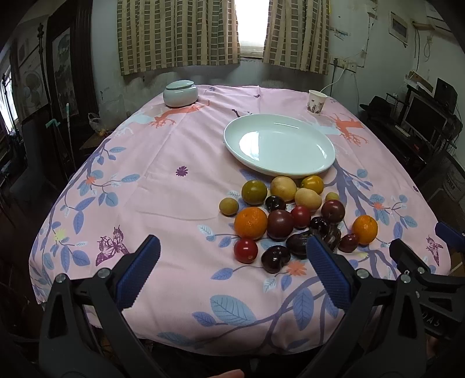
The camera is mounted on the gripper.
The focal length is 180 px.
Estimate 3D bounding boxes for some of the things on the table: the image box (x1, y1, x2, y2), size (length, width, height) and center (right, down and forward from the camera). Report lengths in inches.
dark purple fruit: [261, 245, 291, 274]; [1.3, 1.1, 0.9]; [2.0, 3.5, 8.1] in
red tomato: [234, 238, 258, 264]; [1.1, 1.0, 0.9]; [0.6, 3.1, 8.4] in
orange citrus fruit: [351, 215, 378, 245]; [1.7, 1.4, 1.4]; [8.0, 2.7, 8.6] in
orange citrus fruit: [234, 207, 267, 240]; [1.6, 1.4, 1.3]; [0.9, 1.9, 9.3] in
dark purple fruit: [267, 210, 294, 241]; [1.4, 1.2, 1.3]; [2.5, 2.1, 9.2] in
yellow potato: [295, 188, 322, 212]; [1.7, 0.9, 1.4]; [4.5, 0.9, 10.3] in
yellow potato: [270, 176, 297, 202]; [1.7, 1.3, 1.1]; [3.2, 0.1, 11.2] in

